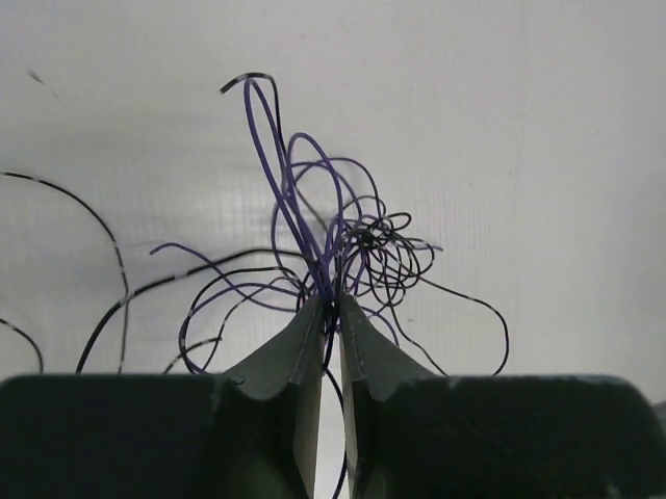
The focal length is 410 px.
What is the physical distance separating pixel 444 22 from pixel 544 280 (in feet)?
0.67

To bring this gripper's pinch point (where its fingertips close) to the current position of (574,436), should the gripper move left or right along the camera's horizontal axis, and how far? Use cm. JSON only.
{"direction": "right", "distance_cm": 2.0}

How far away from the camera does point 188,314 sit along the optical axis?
0.23 metres

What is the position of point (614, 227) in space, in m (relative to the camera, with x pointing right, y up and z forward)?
(0.248, 0.029, 0.334)

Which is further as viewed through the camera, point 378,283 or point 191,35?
point 378,283

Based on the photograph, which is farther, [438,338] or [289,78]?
[438,338]

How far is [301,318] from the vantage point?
12.0 centimetres

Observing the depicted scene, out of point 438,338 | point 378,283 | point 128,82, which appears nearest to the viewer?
point 128,82

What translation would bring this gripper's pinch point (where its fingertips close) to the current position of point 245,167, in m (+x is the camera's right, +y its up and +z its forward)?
(-0.042, 0.070, 0.080)

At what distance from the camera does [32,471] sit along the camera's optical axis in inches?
1.13

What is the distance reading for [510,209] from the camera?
11.71 inches

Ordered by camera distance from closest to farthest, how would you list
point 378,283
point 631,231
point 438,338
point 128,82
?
point 128,82, point 378,283, point 438,338, point 631,231

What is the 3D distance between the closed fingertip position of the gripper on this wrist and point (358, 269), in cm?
11.3

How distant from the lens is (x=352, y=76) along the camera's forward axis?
0.25 metres

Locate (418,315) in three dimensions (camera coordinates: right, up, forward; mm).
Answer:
(66, -38, 279)

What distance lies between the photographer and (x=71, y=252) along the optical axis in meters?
0.20

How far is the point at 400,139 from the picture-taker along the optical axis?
0.26 meters

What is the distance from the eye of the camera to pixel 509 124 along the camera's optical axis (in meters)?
0.29

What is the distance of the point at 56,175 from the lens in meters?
0.20

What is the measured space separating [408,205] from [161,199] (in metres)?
0.15

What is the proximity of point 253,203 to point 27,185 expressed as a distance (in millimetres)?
108

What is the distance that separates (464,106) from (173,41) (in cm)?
18.9

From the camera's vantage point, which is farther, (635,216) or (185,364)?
(635,216)

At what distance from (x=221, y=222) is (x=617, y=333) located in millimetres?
356

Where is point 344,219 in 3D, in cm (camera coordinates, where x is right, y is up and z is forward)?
(1.4, 2.6, 25.3)

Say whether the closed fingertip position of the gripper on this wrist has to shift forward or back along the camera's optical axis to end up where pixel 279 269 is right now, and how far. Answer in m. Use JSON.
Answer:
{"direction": "forward", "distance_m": 0.092}

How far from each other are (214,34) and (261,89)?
37 millimetres
